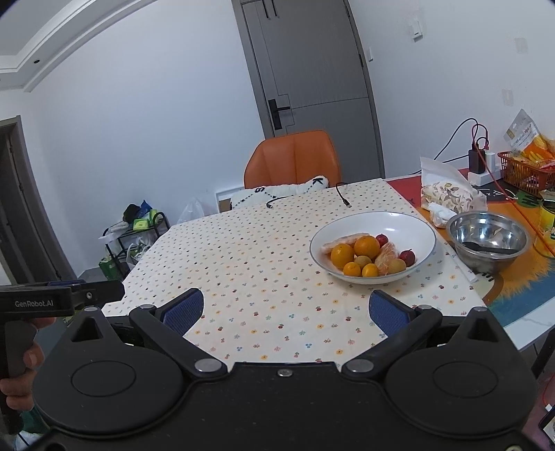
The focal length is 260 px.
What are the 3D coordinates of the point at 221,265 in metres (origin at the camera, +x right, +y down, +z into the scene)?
(-0.129, 0.074, 0.511)

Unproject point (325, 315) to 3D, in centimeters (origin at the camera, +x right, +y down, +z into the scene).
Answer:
(5.3, 11.4, 32.5)

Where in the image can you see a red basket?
(523, 173)

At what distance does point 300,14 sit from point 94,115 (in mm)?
1923

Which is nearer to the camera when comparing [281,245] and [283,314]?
[283,314]

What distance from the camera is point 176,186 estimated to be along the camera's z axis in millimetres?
1988

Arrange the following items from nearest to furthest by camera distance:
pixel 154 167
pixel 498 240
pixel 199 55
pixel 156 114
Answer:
pixel 498 240 < pixel 199 55 < pixel 156 114 < pixel 154 167

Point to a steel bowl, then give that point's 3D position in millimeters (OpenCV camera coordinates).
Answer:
(487,239), at (337, 17, 335)

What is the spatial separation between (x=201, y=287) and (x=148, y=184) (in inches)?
74.11

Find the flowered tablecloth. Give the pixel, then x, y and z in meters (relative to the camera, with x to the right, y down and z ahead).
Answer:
(250, 263), at (-0.067, 0.066, 0.493)

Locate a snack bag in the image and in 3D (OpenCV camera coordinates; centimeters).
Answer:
(447, 197), at (32.7, -6.3, 44.7)

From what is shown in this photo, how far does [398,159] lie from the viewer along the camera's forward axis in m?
1.633

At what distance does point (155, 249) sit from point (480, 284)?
2.448ft

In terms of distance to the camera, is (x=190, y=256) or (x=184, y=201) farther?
(x=184, y=201)

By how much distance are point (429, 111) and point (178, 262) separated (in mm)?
1281

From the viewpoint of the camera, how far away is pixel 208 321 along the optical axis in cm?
36.0

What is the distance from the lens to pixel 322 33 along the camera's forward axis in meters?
1.526

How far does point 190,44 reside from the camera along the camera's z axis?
1522 mm

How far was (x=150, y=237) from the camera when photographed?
6.334ft

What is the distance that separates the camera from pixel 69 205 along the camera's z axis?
1976 millimetres

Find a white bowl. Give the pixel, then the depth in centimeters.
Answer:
(409, 222), 42.3 centimeters

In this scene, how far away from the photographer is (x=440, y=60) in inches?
31.52
